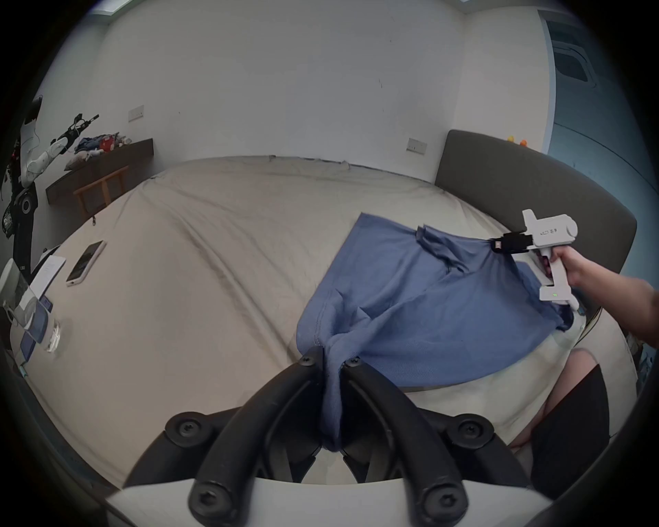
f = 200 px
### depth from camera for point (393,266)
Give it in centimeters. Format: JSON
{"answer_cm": 32.6}

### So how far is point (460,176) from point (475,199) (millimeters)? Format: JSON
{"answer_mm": 226}

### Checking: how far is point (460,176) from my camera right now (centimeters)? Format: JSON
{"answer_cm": 109.2}

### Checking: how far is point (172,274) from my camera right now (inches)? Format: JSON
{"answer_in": 9.9}

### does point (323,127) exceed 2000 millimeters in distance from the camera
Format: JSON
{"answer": false}

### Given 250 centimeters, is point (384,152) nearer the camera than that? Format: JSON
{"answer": true}

